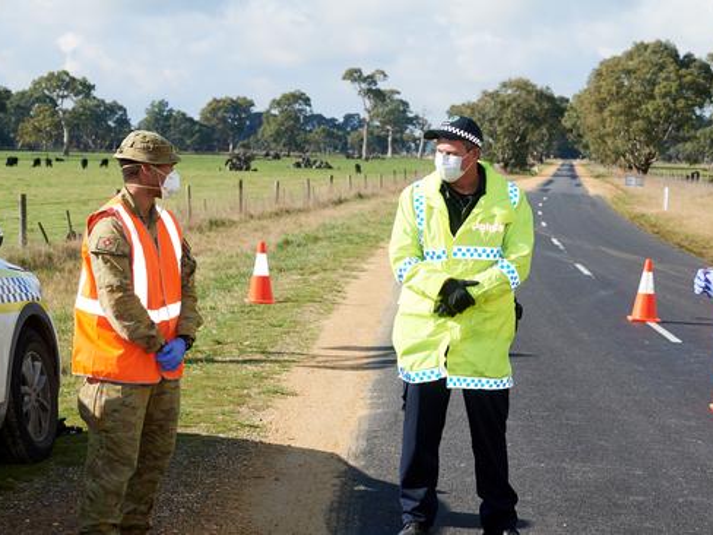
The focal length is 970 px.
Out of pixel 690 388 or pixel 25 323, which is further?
pixel 690 388

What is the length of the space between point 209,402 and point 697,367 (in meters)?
5.10

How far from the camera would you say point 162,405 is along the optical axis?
437 cm

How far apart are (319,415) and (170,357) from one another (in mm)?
3486

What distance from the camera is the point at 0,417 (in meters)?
5.38

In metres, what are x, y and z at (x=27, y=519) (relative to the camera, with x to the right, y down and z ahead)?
(-1.67, 1.28, 4.95)

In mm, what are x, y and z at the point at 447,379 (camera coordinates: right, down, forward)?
(428, 524, 4520)

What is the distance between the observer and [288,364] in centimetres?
961

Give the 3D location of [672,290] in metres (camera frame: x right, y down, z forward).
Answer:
(5.41, 0.39, 16.38)

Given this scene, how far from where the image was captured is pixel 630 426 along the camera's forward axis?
24.1ft

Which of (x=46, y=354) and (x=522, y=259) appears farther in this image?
(x=46, y=354)

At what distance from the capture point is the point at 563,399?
8221mm

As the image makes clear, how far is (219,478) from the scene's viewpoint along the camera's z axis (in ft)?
19.0

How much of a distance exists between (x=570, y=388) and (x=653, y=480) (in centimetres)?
278

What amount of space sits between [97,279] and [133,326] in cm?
26

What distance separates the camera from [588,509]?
535 centimetres

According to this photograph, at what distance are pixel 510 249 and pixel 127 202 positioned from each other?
5.87ft

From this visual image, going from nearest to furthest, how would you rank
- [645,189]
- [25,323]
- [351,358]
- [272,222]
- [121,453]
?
1. [121,453]
2. [25,323]
3. [351,358]
4. [272,222]
5. [645,189]

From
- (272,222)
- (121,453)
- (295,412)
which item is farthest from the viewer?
(272,222)

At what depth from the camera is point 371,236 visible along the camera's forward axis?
25.8 metres

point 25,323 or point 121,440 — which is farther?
point 25,323

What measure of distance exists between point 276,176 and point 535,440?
71.2 meters

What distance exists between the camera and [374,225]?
29.3 metres
